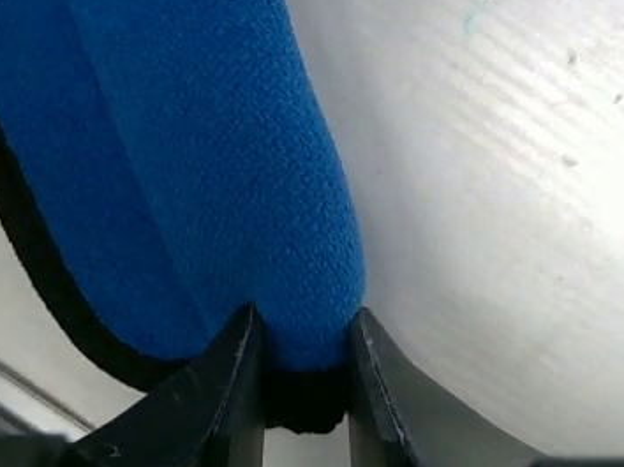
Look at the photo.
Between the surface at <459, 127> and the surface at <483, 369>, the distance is 2.3in.
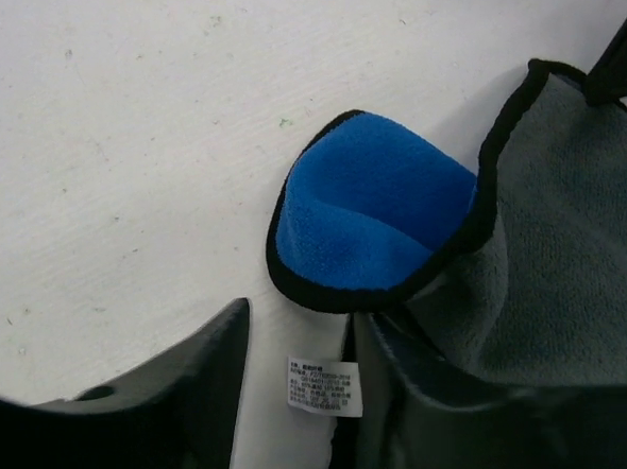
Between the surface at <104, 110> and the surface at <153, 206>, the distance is 2.2in.
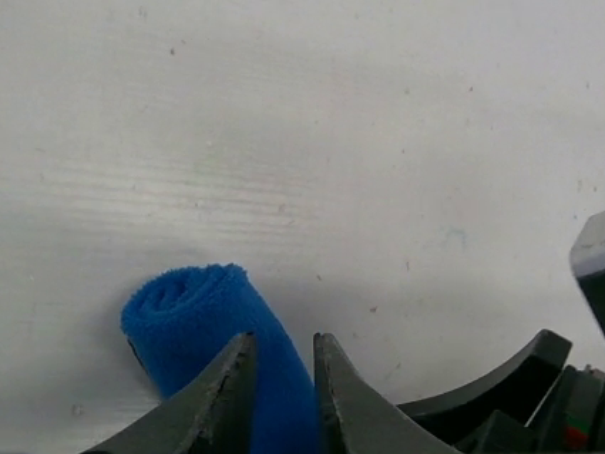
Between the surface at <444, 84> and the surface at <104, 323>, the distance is 8.1in.
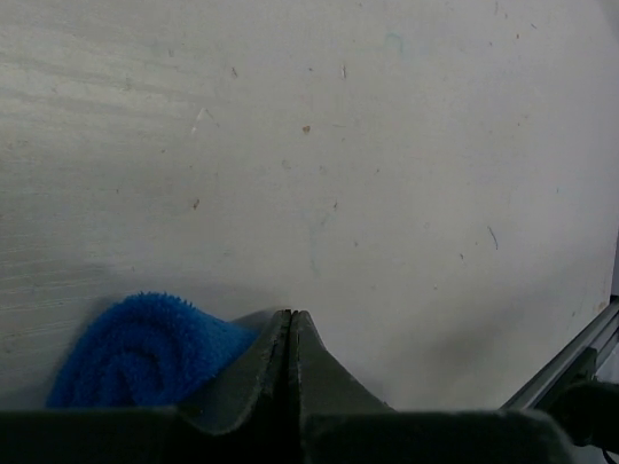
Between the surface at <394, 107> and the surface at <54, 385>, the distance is 6.2in.
